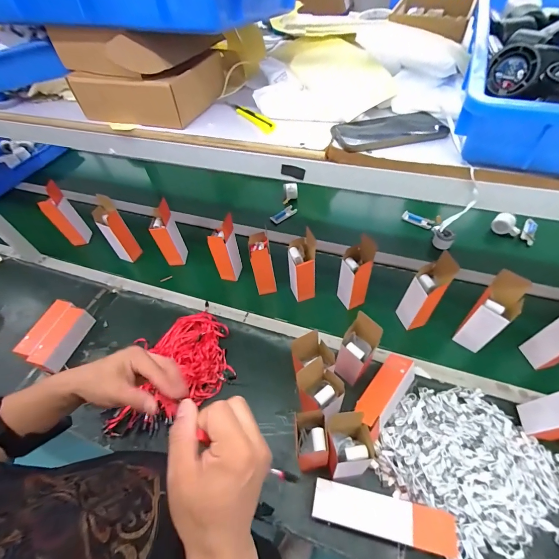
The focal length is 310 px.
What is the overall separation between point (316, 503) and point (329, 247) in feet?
2.377

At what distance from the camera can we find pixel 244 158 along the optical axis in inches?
20.12

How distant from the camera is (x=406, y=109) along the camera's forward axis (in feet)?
1.684

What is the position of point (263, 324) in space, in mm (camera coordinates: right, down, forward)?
(-49, 136, 927)

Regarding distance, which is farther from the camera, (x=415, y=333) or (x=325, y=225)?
(x=325, y=225)

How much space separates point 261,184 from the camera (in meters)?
1.459

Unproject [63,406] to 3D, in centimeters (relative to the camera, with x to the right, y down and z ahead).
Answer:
(-28.3, 16.6, 40.1)

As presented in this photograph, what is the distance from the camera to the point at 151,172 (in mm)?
1632

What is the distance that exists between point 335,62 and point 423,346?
0.764 metres

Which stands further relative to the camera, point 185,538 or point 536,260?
point 536,260

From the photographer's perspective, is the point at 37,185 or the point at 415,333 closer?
the point at 415,333

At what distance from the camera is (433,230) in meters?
1.071

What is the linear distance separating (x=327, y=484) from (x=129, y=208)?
1.212m

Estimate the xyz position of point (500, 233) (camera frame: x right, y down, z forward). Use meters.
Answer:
(0.733, -0.153, 1.016)

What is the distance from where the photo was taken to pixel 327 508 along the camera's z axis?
1.903 ft

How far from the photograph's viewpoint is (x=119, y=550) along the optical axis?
0.904 ft

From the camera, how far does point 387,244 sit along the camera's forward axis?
3.841 feet

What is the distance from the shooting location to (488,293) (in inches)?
28.15

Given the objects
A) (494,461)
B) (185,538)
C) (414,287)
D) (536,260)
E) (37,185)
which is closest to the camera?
(185,538)

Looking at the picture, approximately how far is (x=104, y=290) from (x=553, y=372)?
131.1 centimetres

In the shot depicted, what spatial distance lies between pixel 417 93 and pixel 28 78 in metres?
0.702

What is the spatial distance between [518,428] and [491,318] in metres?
0.246

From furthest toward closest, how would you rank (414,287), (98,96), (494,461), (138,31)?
1. (414,287)
2. (494,461)
3. (98,96)
4. (138,31)
